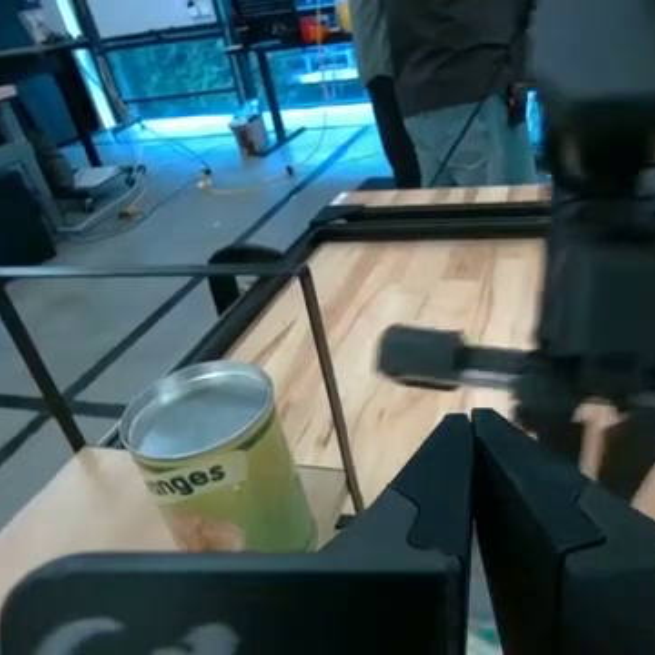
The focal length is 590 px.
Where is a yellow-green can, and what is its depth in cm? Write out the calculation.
Location: (210, 455)
Endpoints: (148, 489), (287, 446)
Span in the image = sqrt((287 - 148)^2 + (489 - 446)^2) = 145 px
True span ≈ 6.0 cm
Distance = focal length * true span / span in the image = 590 * 6.0 / 145 = 24.4 cm
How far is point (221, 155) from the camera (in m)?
4.706
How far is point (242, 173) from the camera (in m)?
4.286
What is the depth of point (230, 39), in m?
4.462
